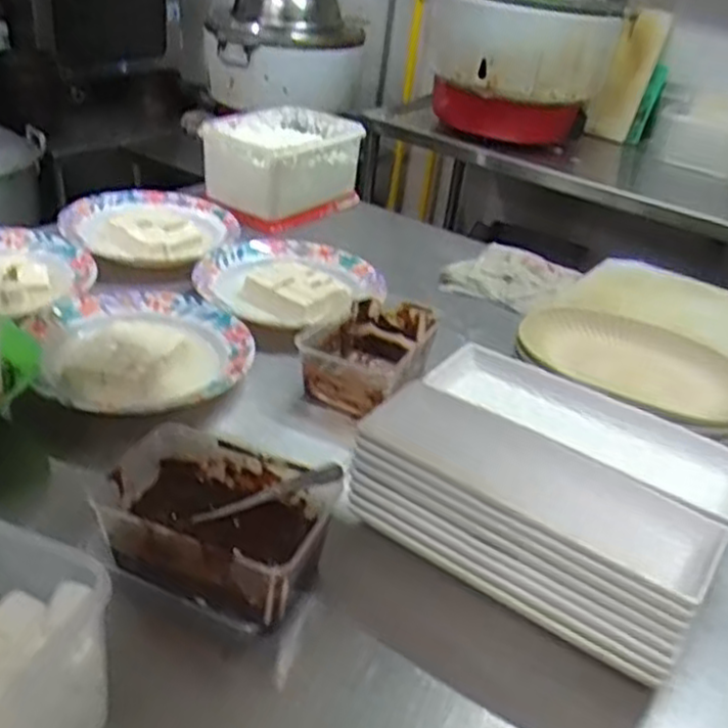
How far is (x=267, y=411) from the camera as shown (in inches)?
32.24

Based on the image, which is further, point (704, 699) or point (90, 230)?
point (90, 230)

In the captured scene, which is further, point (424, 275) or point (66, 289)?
point (424, 275)

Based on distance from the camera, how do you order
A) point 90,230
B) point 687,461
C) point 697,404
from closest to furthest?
1. point 687,461
2. point 697,404
3. point 90,230

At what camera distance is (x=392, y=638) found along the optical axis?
2.193 feet

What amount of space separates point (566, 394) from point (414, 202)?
89.67 inches

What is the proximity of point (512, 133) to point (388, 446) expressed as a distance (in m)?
1.79

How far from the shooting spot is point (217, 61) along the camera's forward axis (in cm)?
238.2

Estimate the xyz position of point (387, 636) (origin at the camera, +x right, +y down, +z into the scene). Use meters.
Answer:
(0.020, 0.236, 0.671)

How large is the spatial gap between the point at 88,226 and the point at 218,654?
762mm

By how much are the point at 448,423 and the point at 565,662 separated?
0.681ft

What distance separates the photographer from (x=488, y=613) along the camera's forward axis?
64.0 centimetres

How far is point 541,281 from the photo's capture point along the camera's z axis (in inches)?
45.38

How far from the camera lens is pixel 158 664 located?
572mm

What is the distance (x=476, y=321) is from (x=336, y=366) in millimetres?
334

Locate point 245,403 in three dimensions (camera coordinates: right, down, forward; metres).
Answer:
(-0.125, 0.042, 0.821)

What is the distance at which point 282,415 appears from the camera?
0.82 metres

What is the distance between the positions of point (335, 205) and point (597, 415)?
793 millimetres

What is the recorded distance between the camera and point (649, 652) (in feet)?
1.82

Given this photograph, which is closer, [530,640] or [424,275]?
[530,640]

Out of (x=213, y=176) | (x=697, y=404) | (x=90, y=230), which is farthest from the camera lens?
(x=213, y=176)

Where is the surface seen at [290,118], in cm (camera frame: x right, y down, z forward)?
(-13.7, -46.1, 145.3)

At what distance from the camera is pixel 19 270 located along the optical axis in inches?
39.95
